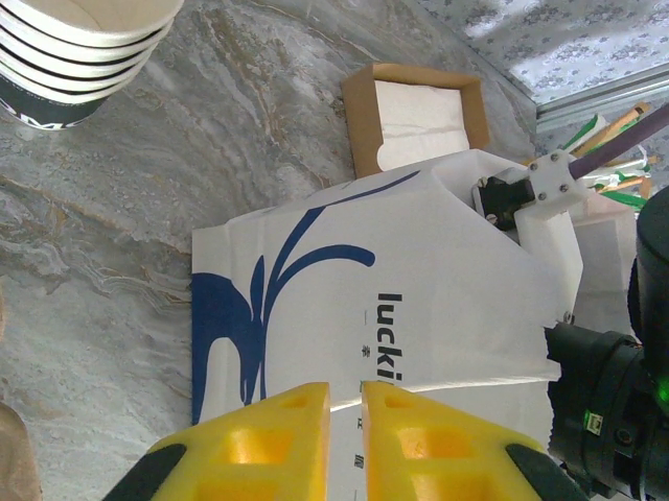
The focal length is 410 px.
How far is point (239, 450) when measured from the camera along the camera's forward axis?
2.76 inches

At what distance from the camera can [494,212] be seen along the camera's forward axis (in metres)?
0.19

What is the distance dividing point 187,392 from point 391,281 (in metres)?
0.25

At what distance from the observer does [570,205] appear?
18.0 centimetres

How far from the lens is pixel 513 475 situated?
0.180 feet

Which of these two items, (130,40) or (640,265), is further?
(130,40)

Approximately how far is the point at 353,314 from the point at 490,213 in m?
0.08

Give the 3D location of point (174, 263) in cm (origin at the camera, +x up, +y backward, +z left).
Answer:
(-1.1, -35.2, 14.2)

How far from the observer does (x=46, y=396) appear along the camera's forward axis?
29.0 cm

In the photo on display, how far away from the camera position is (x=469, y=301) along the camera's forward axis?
0.549 feet

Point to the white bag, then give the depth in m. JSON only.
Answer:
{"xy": [439, 314], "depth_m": 0.171}

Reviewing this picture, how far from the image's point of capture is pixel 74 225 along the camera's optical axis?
0.31 meters

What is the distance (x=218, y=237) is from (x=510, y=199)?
202 millimetres

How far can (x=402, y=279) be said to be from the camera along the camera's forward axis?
184 millimetres

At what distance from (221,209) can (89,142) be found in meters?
0.12

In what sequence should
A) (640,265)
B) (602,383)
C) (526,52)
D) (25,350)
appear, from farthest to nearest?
(526,52), (25,350), (602,383), (640,265)

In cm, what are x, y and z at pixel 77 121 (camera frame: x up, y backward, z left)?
(9.2, -28.8, 18.6)

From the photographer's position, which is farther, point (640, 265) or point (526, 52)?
point (526, 52)
